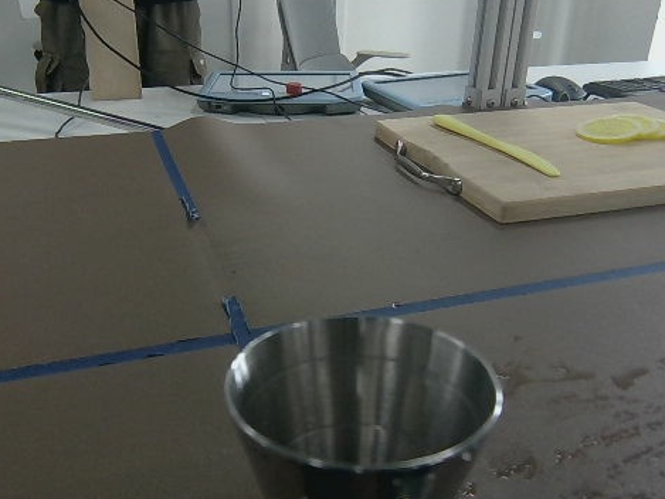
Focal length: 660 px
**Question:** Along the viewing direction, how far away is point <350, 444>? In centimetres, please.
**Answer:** 20.4 cm

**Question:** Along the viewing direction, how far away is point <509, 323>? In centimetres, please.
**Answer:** 37.1 cm

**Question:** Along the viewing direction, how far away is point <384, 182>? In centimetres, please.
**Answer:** 56.2 cm

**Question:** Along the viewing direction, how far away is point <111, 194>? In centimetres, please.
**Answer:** 51.9 cm

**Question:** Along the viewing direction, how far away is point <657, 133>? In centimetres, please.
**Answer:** 63.3 cm

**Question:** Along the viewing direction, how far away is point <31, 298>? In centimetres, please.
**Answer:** 37.8 cm

